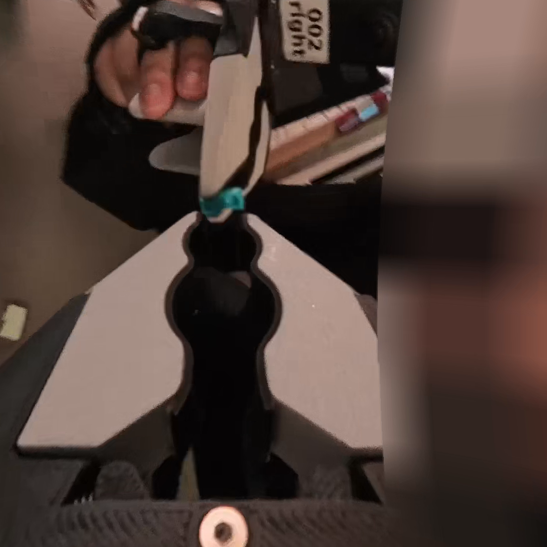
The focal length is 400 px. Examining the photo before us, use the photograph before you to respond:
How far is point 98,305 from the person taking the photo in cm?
8.9

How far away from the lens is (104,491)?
0.058m

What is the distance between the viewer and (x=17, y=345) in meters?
0.192

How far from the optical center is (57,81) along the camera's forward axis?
0.292m

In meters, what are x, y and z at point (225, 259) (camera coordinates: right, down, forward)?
(-0.022, -0.006, 0.168)

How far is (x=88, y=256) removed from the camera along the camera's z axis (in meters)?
0.262

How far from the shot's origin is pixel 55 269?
0.758 feet

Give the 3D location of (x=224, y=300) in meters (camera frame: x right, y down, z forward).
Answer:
(-0.059, 0.029, 0.452)

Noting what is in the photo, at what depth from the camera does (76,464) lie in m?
0.060

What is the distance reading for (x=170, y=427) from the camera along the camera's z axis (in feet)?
0.233

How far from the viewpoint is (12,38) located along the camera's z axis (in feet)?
0.852
